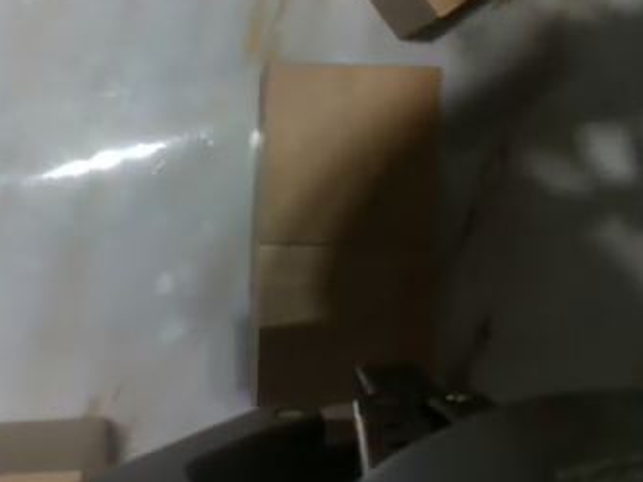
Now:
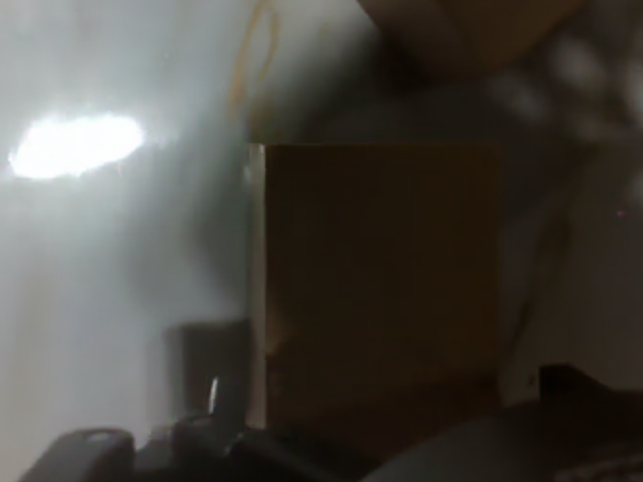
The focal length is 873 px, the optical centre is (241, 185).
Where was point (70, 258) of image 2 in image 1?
[118, 163]
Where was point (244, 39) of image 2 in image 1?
[260, 0]
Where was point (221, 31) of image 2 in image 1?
out of view
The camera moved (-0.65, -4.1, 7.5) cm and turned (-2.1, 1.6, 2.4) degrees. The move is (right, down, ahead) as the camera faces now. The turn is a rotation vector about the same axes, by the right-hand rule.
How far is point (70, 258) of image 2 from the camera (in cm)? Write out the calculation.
Same point in image 1: (118, 163)
Lens distortion: small
Without the rotation = (118, 163) rotated by (2.1, -1.6, -2.4) degrees = (91, 136)
Parallax in y = 136 − 258 = -122 px
Pixels from centre = 136 − 185 = -49 px
Depth = (focal length × move down − pixels from centre × move ahead) ÷ parallax = (873 × (-4.1) − (-49) × 7.5) ÷ (-122) = (-3579.3 − (-367.5)) ÷ (-122) = -3211.8 ÷ (-122) = 26.3 cm
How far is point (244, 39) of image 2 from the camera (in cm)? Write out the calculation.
Same point in image 1: (260, 0)
Lens distortion: small
Without the rotation = (260, 0) rotated by (2.1, -1.6, -2.4) degrees = (227, -34)
Parallax in y = -34 − 39 = -73 px
Pixels from centre = -34 − 185 = -219 px
Depth = (focal length × move down − pixels from centre × move ahead) ÷ parallax = (873 × (-4.1) − (-219) × 7.5) ÷ (-73) = (-3579.3 − (-1642.5)) ÷ (-73) = -1936.8 ÷ (-73) = 26.5 cm
